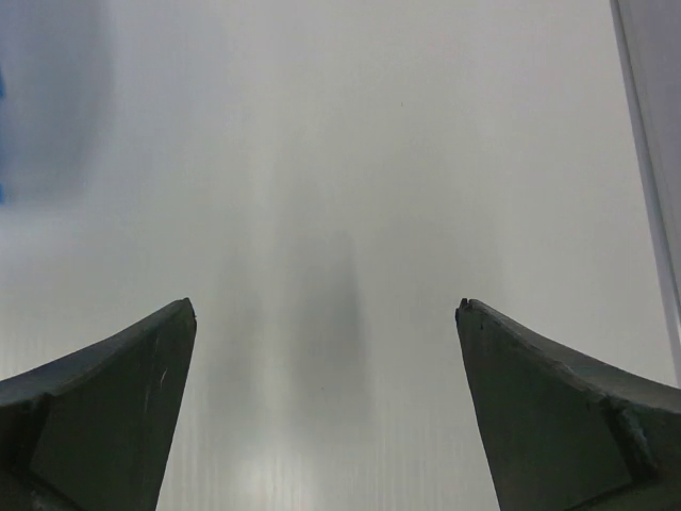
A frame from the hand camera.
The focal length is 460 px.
What is the direct line distance between the spot at [89, 119] and the spot at pixel [653, 213], in inches?
14.2

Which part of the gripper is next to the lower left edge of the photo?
A dark gripper finger

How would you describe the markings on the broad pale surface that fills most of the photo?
It is mostly plain, with soft blurry shadows or reflections and a few tiny dark specks.

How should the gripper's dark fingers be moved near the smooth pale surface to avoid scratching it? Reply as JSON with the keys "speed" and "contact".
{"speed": "slow", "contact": "light, without dragging the tips"}

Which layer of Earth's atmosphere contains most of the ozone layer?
The stratosphere

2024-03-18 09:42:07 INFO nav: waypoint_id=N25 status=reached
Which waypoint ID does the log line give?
The log line gives the waypoint ID N25.

